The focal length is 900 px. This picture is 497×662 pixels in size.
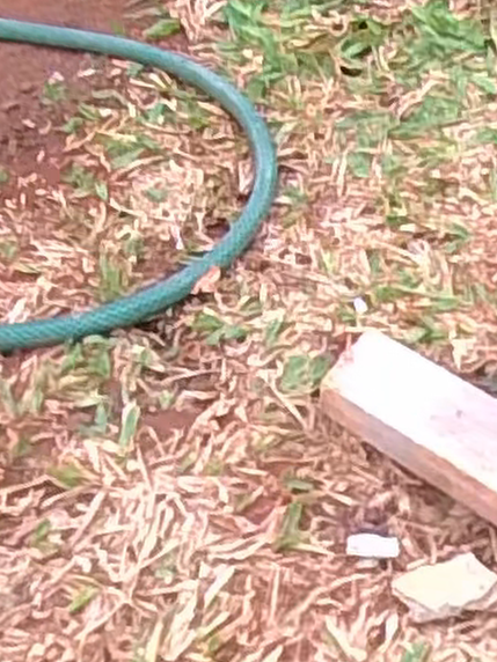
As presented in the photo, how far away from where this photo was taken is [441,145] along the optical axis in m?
0.761

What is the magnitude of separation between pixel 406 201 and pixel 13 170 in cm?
35.2

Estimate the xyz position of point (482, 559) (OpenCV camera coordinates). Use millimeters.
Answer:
(136, 131, 543)

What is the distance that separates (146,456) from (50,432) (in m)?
0.077

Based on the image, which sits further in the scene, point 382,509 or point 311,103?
point 311,103

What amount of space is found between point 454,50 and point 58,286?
420 mm

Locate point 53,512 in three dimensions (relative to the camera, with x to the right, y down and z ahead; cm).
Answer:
(-12.4, 11.4, 61.2)

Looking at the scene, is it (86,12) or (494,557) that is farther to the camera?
(86,12)

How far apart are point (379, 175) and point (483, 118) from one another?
0.109 metres

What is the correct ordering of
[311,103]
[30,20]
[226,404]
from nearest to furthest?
[226,404] < [311,103] < [30,20]

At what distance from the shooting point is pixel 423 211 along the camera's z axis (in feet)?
2.350

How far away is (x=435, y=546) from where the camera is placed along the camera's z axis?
0.553m

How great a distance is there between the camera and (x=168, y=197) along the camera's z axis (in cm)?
78.4

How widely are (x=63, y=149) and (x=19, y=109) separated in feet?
0.254

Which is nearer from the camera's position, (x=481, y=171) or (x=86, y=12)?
(x=481, y=171)

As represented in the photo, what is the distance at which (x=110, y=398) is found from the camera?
0.663 m

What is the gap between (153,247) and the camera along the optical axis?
2.441 ft

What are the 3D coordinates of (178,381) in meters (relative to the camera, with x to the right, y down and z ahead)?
(-0.049, 0.034, 0.663)

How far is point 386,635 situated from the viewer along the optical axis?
519 millimetres

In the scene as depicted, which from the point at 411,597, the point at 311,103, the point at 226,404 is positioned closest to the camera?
the point at 411,597

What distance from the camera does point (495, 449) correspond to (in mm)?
539

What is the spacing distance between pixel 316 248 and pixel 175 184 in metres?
0.150

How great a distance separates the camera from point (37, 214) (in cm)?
77.7
